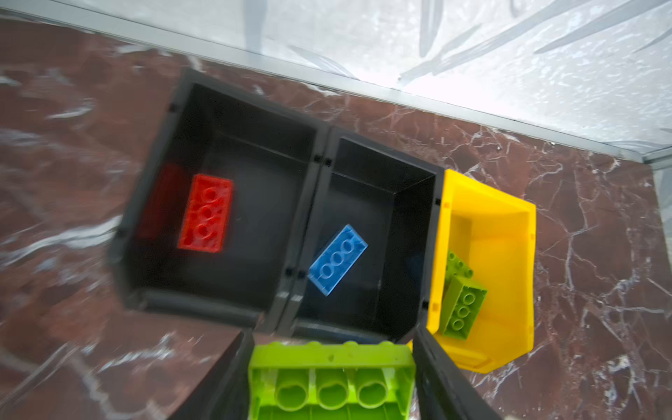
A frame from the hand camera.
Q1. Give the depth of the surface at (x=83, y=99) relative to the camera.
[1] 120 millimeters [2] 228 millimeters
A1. 2

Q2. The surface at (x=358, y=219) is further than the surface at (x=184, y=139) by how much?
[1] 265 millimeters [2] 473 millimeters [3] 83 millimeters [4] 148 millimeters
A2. 3

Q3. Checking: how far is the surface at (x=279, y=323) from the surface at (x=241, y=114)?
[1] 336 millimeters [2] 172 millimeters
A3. 2

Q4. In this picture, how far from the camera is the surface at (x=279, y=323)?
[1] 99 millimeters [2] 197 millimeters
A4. 2

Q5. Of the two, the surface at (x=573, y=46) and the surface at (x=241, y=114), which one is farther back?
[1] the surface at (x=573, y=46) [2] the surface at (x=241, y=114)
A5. 1

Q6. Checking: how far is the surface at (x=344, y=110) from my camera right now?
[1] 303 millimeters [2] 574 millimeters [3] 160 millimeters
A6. 1

